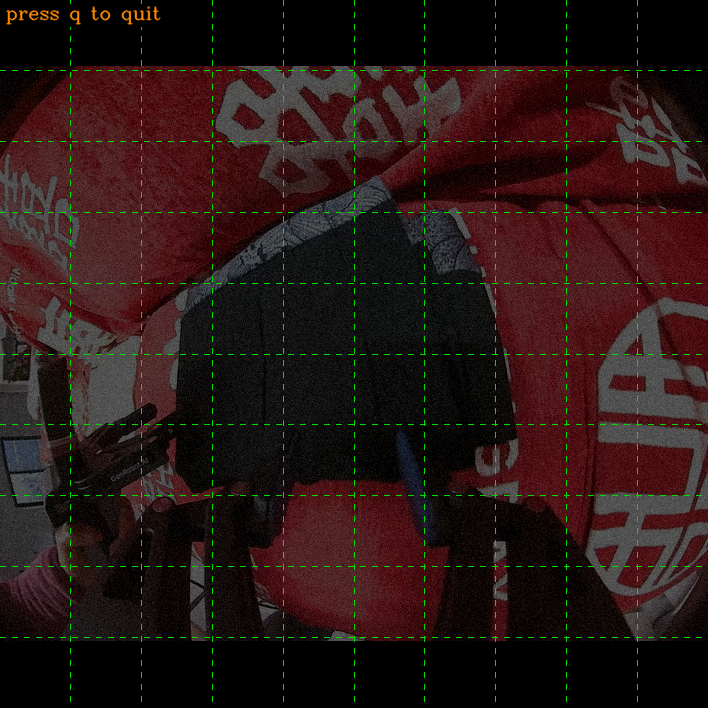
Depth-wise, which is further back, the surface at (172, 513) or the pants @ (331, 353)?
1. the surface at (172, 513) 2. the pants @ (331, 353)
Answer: 2
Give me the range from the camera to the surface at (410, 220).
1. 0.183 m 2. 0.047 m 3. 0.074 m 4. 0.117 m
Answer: 1
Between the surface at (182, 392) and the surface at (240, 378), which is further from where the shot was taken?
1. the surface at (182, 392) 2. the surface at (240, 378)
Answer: 1
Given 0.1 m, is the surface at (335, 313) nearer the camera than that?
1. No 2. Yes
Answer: 1
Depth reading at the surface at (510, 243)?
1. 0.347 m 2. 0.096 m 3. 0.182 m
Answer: 3
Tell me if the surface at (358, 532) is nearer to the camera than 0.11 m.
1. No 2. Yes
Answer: 1
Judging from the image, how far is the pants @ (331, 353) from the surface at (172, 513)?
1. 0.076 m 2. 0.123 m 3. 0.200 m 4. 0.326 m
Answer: 2
